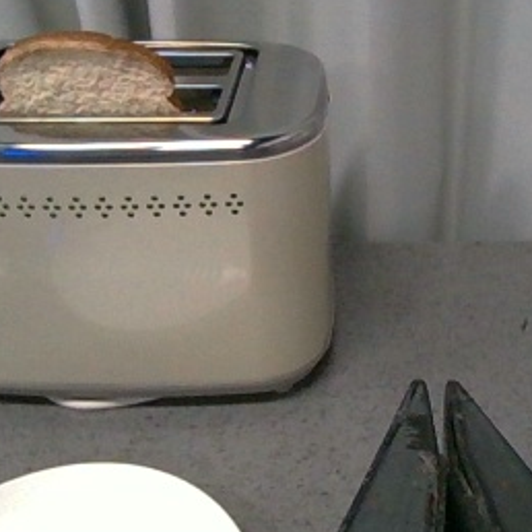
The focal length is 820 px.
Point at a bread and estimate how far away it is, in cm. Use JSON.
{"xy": [81, 73], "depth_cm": 42.2}
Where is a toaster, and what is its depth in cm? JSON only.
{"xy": [93, 260], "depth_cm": 44.1}
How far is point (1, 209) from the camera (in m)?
0.425
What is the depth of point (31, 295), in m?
0.455
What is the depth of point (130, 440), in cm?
48.6
